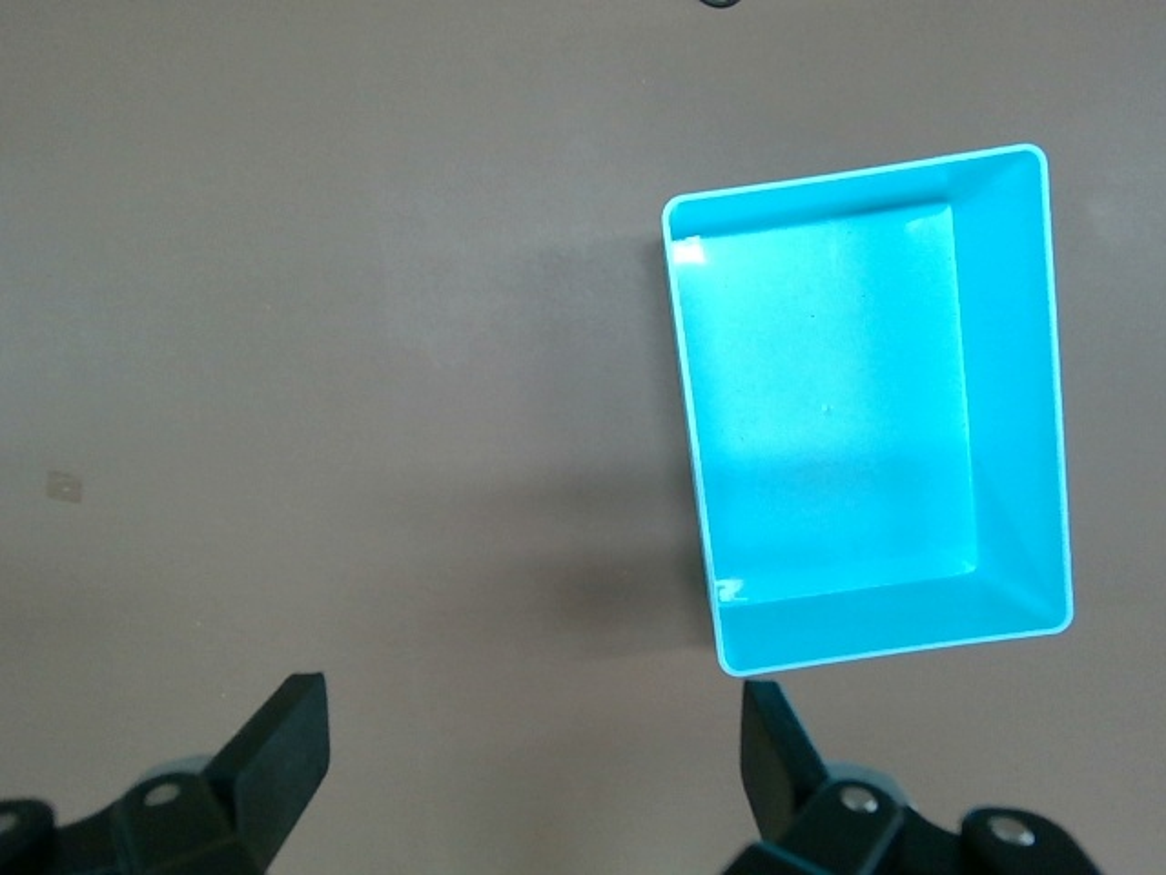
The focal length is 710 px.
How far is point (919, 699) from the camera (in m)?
0.583
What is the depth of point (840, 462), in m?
0.557
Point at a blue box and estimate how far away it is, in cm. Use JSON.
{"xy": [864, 314], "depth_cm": 54.1}
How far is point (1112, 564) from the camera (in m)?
0.566
